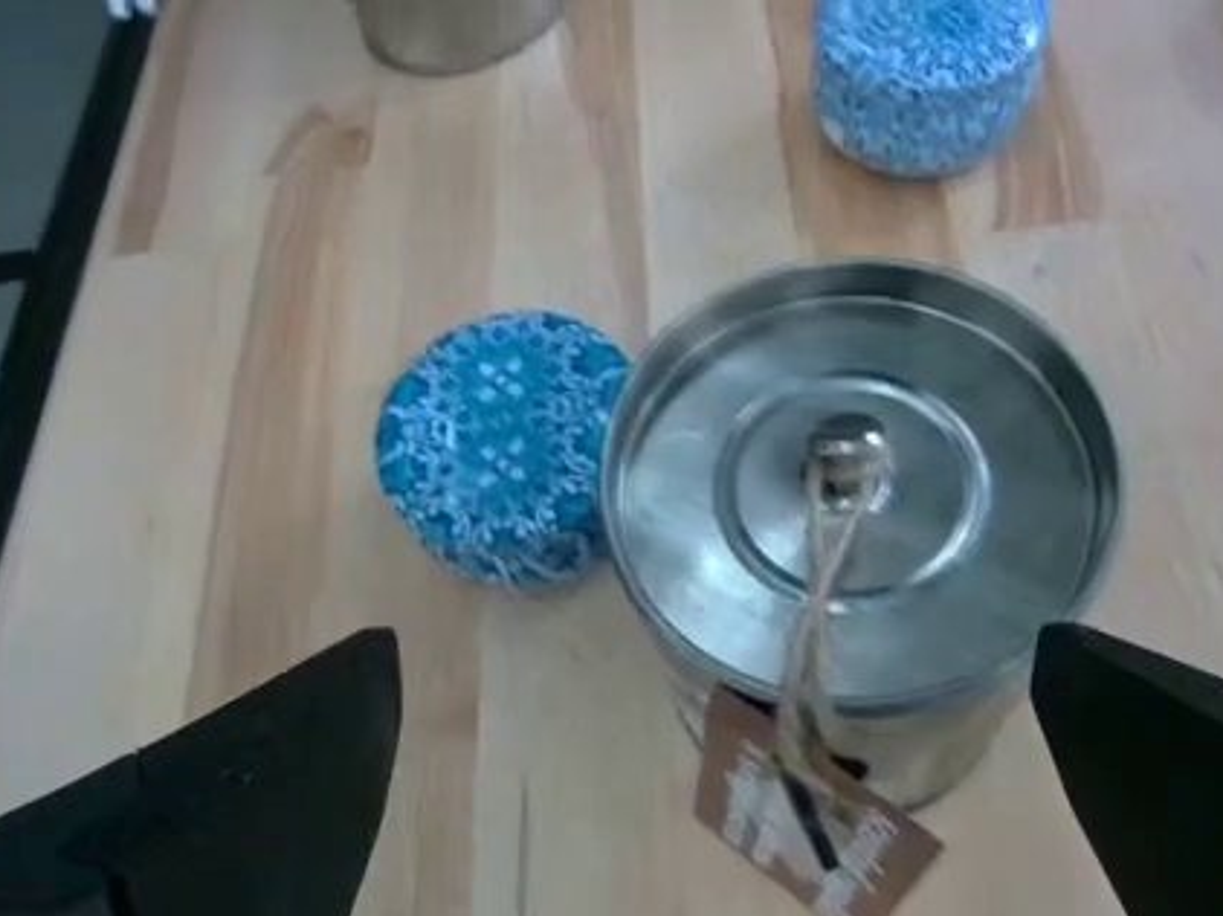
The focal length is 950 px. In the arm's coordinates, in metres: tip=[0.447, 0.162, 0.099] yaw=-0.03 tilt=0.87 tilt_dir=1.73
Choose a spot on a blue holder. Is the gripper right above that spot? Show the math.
Blue holder: pixel (925, 62)
Where the gripper would land: (771, 742)
Error right in the picture ≈ 0.045 m
Error up in the picture ≈ 0.181 m
Picture right, in the arm's axes = (cos(yaw), sin(yaw)) = (cos(-0.03), sin(-0.03)) = (1.000, -0.030)
Picture up, in the arm's axes = (-sin(yaw), cos(yaw)) = (0.030, 1.000)
Move = error right * picture right + error up * picture up = 0.045 * (1.000, -0.030) + 0.181 * (0.030, 1.000) = (0.050, 0.180) m
Target = tip + move = (0.447, 0.162) + (0.050, 0.180) = (0.497, 0.342) m
Distance to move = sqrt(0.050^2 + 0.180^2) = 0.187 m
Lined up (within 0.02 m)? 0.187 >= 0.02, so no
